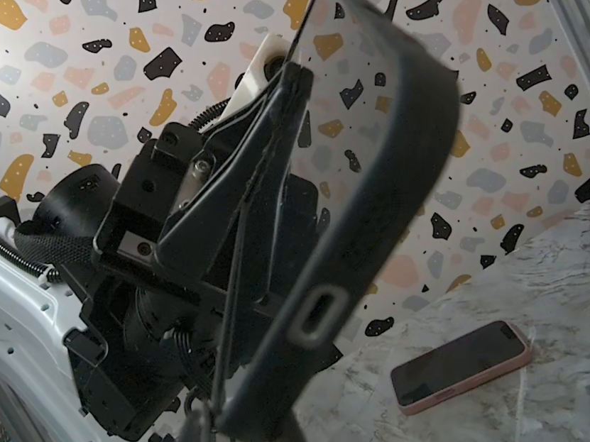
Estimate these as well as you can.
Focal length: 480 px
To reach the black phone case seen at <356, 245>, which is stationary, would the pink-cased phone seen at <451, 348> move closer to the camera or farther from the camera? Closer.
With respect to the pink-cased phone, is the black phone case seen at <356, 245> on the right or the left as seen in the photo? Left.
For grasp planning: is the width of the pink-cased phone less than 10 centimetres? Yes.
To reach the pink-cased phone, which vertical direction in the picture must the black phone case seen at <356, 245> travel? Down.
